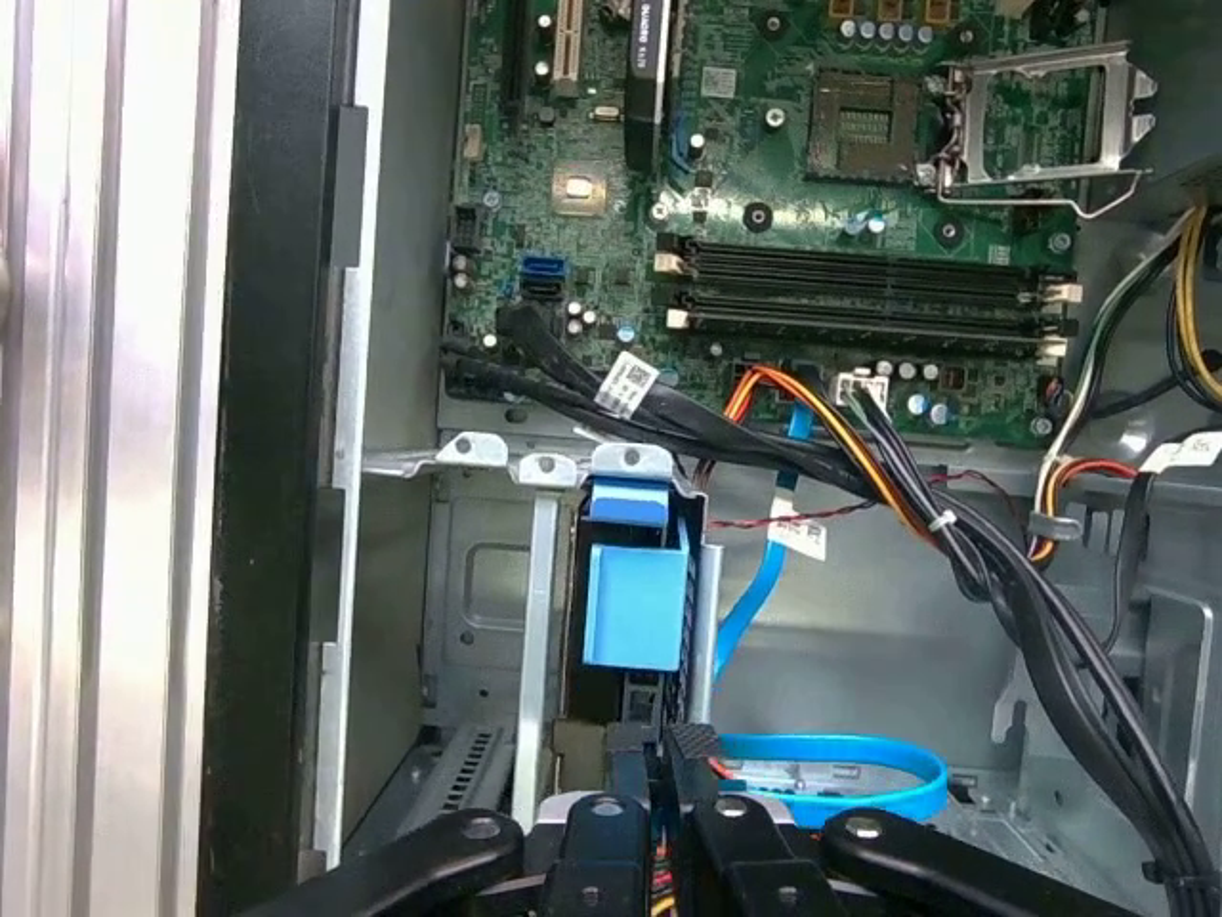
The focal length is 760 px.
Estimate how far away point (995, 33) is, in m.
0.289
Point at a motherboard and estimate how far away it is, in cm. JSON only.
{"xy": [697, 176], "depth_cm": 29.5}
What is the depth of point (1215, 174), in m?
0.251
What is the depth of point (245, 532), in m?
0.147
